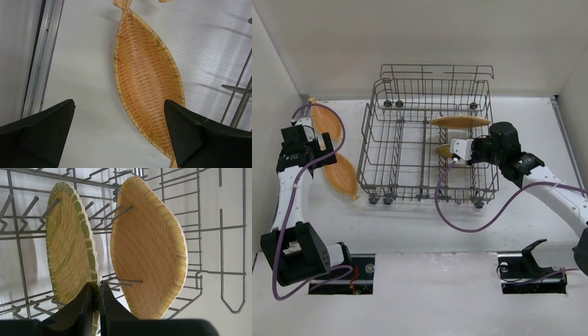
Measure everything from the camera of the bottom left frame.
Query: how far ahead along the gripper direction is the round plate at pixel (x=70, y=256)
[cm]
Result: 5 cm
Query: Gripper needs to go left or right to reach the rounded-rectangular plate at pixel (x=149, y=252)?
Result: right
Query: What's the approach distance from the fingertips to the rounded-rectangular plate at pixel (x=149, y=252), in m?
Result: 0.09 m
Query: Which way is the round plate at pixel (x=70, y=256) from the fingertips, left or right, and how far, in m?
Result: left 0.03 m
